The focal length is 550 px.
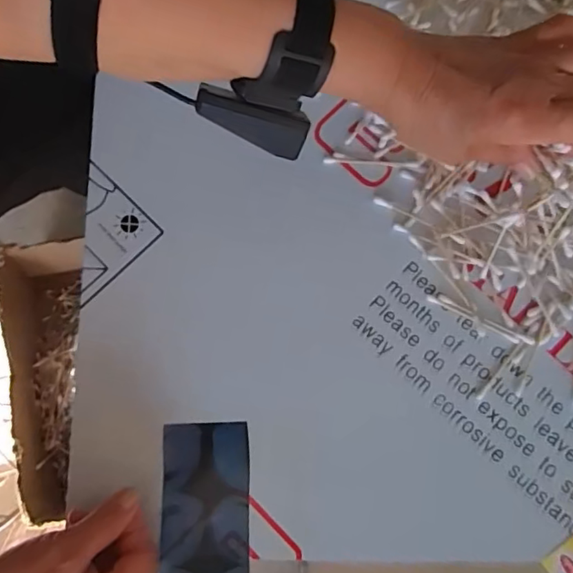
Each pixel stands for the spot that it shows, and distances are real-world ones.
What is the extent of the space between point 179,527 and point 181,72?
291mm

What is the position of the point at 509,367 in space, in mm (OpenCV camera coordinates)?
(160, 59, 407)

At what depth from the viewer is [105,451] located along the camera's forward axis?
36.8cm

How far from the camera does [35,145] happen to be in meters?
0.439

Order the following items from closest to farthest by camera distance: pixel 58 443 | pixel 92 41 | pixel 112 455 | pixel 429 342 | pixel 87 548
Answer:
pixel 92 41, pixel 87 548, pixel 112 455, pixel 429 342, pixel 58 443

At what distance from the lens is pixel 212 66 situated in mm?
289

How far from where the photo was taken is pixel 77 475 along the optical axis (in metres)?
0.355

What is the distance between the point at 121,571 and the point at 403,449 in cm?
20.0

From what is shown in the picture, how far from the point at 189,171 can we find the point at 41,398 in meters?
0.463

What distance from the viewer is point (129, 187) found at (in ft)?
1.388

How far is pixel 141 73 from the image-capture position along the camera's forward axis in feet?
0.933

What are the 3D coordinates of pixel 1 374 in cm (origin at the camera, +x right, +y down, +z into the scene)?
(-43.7, 13.5, 80.6)

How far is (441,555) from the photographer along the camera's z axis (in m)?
0.377

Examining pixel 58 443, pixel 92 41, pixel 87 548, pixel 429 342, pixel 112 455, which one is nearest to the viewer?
pixel 92 41

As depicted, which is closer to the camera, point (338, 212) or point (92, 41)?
point (92, 41)

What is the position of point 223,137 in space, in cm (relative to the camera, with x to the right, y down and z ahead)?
(-5.0, -11.6, 42.3)

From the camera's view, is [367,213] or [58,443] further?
[58,443]

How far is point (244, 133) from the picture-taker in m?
0.335

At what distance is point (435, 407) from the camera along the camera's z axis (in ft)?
1.307

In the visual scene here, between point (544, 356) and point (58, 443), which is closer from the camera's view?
point (544, 356)

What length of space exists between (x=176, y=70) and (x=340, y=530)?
307 millimetres

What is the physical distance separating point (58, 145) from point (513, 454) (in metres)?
0.423

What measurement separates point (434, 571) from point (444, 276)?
8.02 inches
